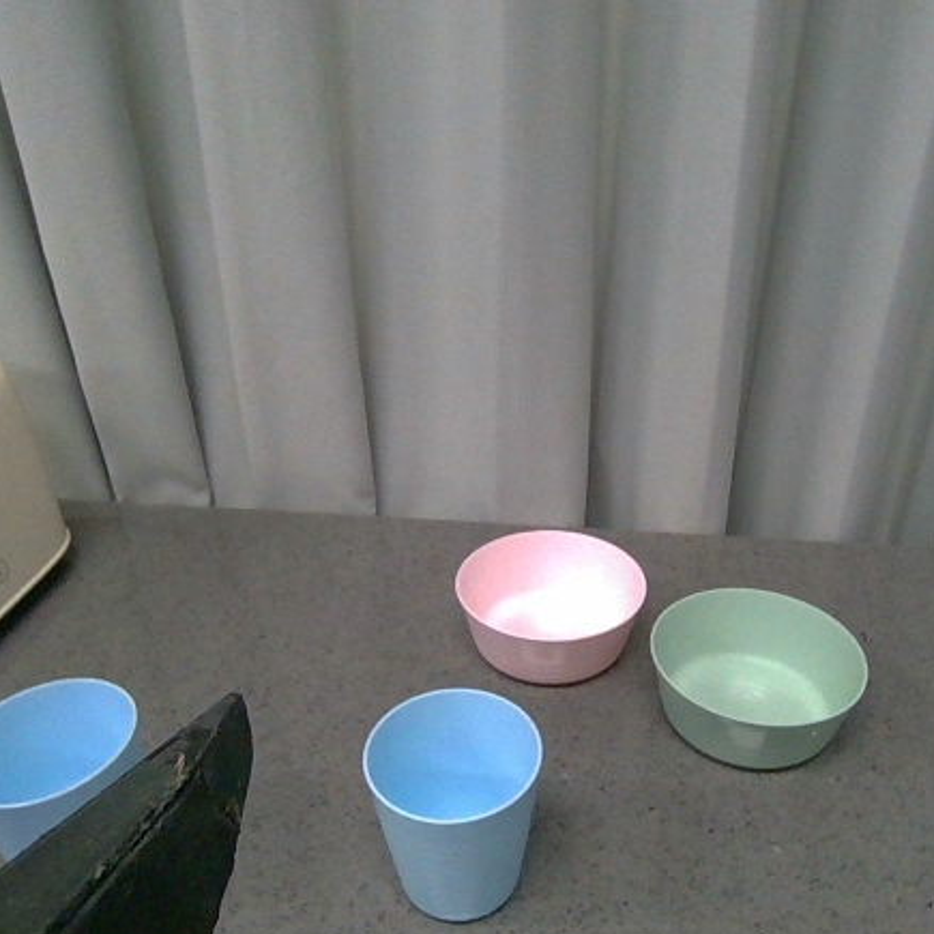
Query: How wide is the cup located at column 454, row 756 from the gripper's point of view (cm)?
Result: 7.2 centimeters.
Query: I'd like the distance from the camera to the cup located at column 454, row 756. Report lengths in cm.
Result: 41.0 centimeters.
